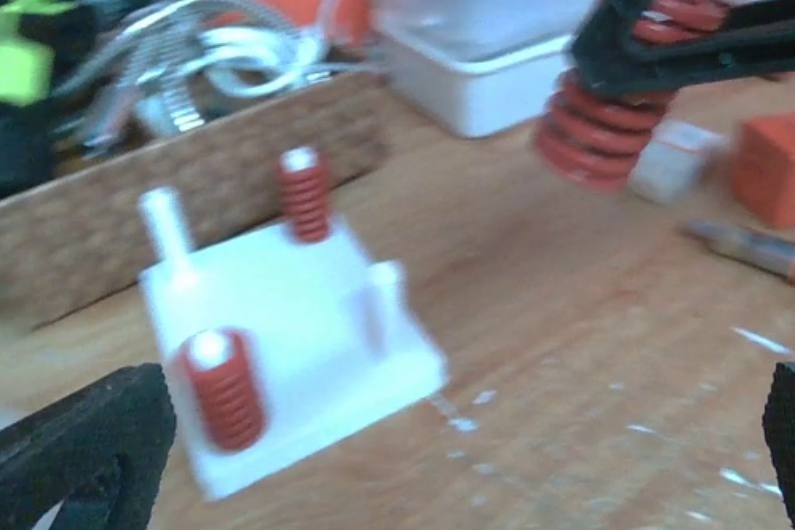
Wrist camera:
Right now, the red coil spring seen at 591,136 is eight centimetres from the gripper tips.
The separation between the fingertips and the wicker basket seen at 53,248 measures thirty-three centimetres.
